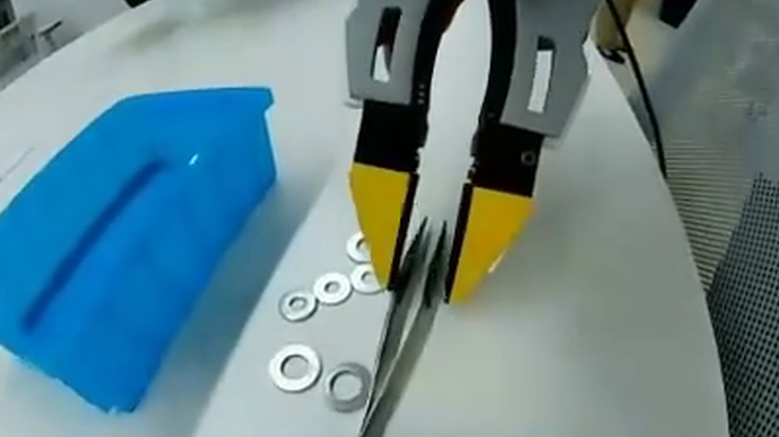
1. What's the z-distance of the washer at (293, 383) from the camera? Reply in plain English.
The estimated depth of the washer at (293, 383) from the camera is 5.6 inches.
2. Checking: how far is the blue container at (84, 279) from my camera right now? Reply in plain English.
Relative to the camera, the blue container at (84, 279) sits at a depth of 7.0 inches.
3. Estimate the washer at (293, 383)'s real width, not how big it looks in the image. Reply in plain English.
The true width of the washer at (293, 383) is 0.7 inches.
